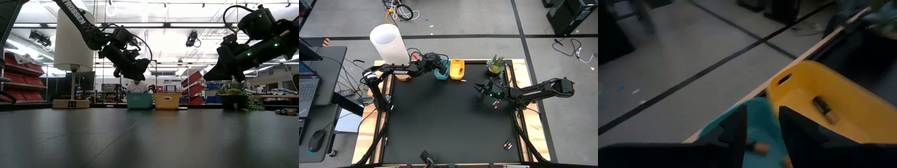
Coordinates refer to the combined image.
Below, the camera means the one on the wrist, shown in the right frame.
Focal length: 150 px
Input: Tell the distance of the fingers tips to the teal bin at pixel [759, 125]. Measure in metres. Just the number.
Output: 0.11
